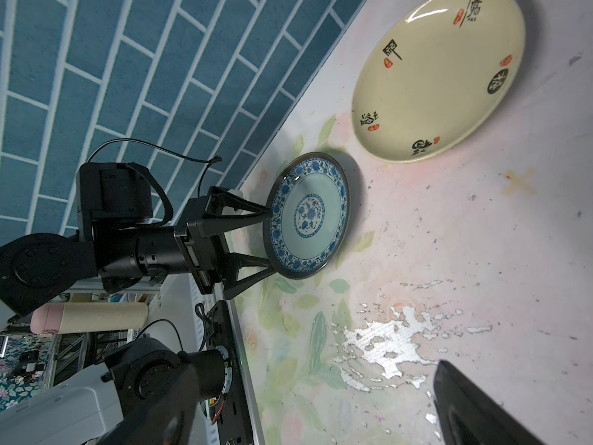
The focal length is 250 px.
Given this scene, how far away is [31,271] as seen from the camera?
0.22m

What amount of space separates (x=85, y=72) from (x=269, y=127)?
0.25 metres

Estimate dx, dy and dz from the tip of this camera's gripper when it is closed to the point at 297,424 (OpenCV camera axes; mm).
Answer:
(-4, 161, 185)

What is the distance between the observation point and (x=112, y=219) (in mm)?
262

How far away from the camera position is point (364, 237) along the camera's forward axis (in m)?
0.26

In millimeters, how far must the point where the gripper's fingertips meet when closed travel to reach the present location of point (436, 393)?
48

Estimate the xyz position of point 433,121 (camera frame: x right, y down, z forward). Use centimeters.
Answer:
(12.8, -8.7, 23.0)

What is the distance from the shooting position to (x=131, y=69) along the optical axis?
0.34 metres

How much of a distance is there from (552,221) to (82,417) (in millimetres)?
424

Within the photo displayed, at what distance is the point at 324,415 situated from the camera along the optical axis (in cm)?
25.6

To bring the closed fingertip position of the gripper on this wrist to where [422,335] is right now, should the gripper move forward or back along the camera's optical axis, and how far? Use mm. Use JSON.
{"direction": "forward", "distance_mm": 111}

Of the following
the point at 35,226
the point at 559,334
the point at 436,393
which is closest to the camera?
the point at 436,393

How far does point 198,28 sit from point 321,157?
0.22 metres

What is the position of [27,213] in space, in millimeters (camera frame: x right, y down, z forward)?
(-441, -14, 429)

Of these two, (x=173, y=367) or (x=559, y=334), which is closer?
(x=559, y=334)

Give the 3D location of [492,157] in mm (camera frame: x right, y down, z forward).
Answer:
(155, -48, 193)

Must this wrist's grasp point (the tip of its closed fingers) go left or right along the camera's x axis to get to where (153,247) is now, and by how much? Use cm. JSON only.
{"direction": "left", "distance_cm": 15.7}

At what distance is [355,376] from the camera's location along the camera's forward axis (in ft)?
0.79

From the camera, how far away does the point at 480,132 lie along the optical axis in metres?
0.20

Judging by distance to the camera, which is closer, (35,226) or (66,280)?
(66,280)

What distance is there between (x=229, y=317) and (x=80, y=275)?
8.53 inches

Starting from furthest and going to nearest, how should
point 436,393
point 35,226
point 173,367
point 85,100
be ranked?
point 35,226
point 85,100
point 173,367
point 436,393

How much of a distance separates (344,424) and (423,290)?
0.15 meters

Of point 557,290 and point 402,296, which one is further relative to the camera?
point 402,296

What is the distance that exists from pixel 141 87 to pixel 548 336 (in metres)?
0.49

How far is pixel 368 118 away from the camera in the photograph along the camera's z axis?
0.908 ft

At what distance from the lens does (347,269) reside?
269mm
